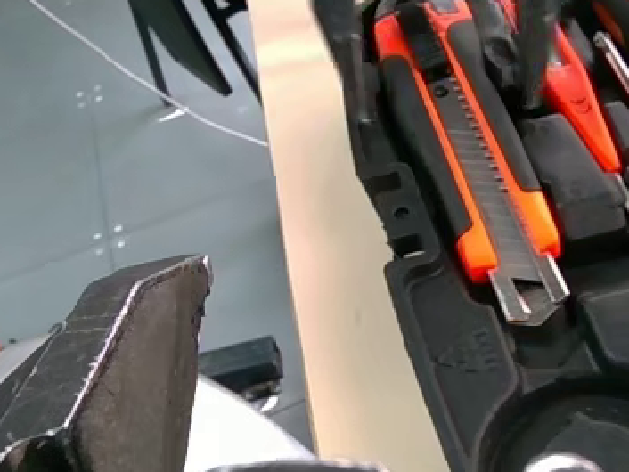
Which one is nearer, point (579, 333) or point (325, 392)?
point (579, 333)

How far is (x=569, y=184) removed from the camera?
0.211m

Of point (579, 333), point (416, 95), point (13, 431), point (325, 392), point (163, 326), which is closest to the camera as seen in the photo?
point (13, 431)

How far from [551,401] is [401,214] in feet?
0.242

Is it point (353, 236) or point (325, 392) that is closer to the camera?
point (325, 392)

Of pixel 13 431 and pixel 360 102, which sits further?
pixel 360 102

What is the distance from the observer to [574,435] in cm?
16.8

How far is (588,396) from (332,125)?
0.159m

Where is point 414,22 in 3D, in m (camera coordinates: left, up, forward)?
(-0.038, 0.080, 0.267)

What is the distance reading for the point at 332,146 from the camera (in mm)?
284

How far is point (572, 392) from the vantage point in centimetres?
17.7

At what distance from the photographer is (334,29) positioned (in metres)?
0.235

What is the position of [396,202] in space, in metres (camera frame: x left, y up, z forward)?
(-0.026, 0.011, 0.221)

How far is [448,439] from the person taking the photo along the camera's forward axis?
17.1 centimetres

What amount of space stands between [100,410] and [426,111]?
0.639 feet

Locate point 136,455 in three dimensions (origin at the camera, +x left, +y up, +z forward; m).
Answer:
(0.018, -0.022, 0.072)

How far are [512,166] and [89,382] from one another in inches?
7.00

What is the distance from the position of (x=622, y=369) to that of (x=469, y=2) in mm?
173

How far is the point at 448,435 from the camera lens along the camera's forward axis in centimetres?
17.2

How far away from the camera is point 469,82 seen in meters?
0.243

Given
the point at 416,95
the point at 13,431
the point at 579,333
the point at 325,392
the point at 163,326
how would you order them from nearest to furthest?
the point at 13,431
the point at 163,326
the point at 579,333
the point at 325,392
the point at 416,95

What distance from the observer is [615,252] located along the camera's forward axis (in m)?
0.210

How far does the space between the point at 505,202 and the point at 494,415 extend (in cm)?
6.9
